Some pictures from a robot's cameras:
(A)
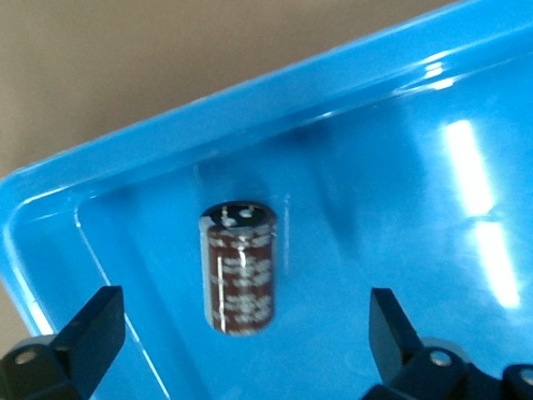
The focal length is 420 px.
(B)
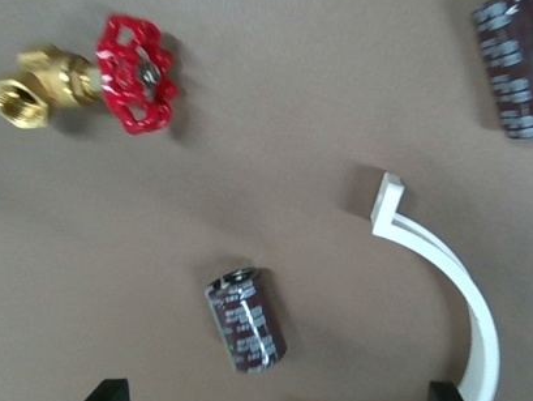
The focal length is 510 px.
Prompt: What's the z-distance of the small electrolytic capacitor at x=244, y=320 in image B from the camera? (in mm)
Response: 253 mm.

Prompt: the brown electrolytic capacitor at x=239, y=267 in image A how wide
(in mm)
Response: 28 mm.

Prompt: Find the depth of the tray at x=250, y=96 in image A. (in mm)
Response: 132 mm.

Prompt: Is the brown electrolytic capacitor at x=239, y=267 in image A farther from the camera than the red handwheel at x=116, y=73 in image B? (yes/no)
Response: No.

